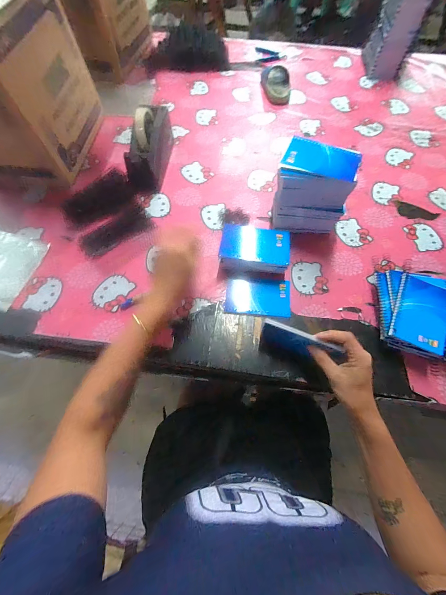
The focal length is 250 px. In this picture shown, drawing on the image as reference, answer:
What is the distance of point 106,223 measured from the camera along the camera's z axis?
1.951ft

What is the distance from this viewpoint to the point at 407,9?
0.696m

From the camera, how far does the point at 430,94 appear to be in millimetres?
836

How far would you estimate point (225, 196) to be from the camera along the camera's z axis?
2.073 feet

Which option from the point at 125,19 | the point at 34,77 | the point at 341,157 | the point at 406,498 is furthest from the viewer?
the point at 125,19

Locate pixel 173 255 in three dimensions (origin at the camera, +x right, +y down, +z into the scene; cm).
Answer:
(-7.9, -6.7, 40.3)

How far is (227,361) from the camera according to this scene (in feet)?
1.530

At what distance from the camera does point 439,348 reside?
0.415 m

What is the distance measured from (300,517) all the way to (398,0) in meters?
1.239

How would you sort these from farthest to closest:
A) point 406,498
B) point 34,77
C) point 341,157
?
point 34,77 > point 341,157 > point 406,498

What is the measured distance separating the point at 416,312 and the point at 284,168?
1.143ft

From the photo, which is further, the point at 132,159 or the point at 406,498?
the point at 132,159

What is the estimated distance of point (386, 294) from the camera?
47.6 centimetres

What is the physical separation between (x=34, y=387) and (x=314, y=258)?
1682mm

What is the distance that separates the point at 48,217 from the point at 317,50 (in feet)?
3.637

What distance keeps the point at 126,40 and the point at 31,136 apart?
0.586 meters

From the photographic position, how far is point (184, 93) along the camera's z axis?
822 millimetres

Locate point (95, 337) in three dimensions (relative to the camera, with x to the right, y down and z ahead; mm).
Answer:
(-244, 76, 485)

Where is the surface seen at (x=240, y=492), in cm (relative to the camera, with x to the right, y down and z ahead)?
(1.9, 21.5, 28.1)

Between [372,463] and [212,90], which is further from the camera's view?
[212,90]

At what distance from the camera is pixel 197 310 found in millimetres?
504

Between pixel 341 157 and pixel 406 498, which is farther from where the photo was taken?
pixel 341 157

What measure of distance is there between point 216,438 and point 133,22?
1.301 m
